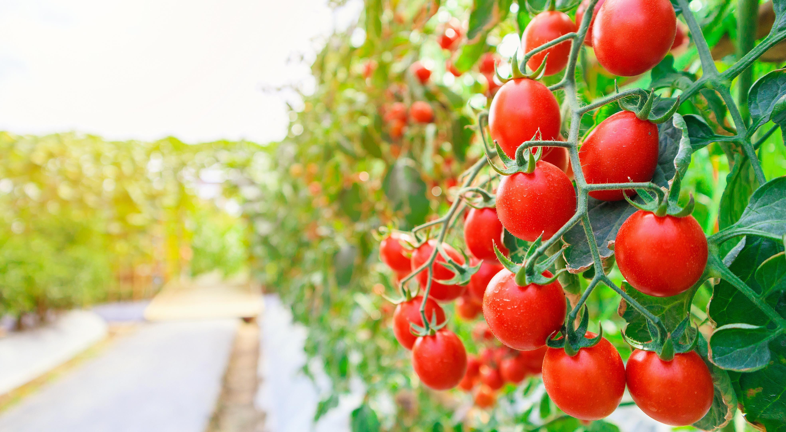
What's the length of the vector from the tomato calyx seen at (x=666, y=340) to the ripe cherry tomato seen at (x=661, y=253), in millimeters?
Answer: about 33 millimeters
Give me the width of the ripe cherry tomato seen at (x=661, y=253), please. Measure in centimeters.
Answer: about 2.8 centimeters
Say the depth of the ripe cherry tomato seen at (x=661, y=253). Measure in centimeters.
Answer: about 15.5 centimeters
